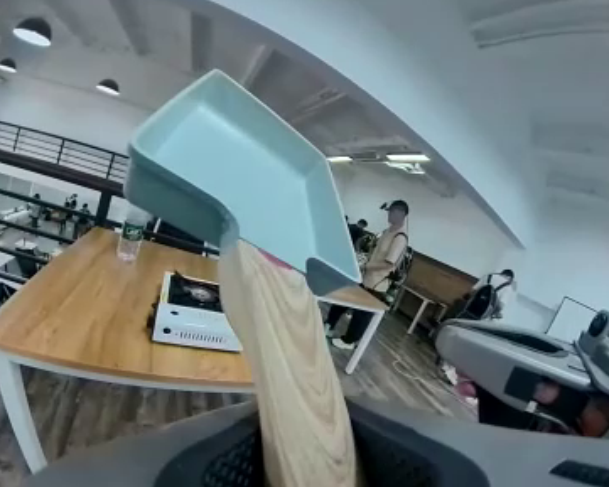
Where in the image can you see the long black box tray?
I don't see the long black box tray anywhere in the frame.
